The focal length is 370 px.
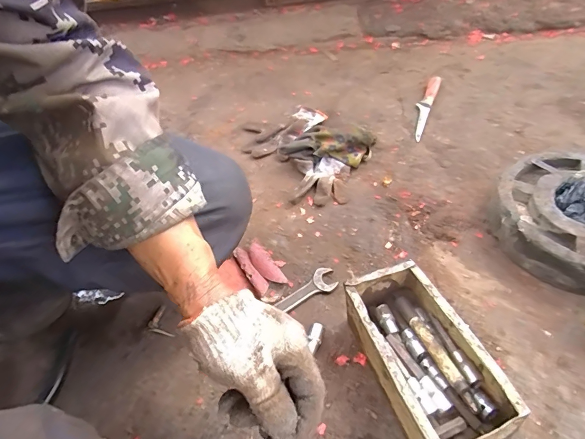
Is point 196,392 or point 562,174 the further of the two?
point 562,174

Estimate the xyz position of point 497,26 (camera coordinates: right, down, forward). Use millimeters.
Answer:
(603, -569, 1025)

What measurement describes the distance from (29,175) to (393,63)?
3.016 feet

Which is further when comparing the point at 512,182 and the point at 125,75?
the point at 512,182

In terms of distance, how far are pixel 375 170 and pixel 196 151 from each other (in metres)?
0.381

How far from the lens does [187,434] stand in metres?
0.447

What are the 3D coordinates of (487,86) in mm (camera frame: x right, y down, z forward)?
(485, -330, 871)

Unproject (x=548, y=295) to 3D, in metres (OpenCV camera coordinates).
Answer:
(0.356, 0.105, 0.491)

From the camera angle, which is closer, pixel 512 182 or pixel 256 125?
pixel 512 182

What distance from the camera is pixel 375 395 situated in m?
0.447

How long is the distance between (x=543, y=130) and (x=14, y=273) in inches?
35.22

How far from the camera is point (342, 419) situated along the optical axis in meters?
0.435

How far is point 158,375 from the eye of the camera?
50.1 cm

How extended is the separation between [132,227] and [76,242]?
0.072 m

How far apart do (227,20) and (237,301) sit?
1.072m

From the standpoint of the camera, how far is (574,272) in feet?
1.514

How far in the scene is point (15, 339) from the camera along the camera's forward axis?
1.842 ft

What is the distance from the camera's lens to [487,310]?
49.1 cm

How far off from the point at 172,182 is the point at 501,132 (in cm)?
68.6

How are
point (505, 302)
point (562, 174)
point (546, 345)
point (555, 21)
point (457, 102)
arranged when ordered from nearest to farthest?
point (546, 345) → point (505, 302) → point (562, 174) → point (457, 102) → point (555, 21)

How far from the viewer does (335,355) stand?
485mm

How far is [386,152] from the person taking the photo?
74.6 cm

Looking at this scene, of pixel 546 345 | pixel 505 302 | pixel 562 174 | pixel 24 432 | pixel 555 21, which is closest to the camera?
pixel 24 432
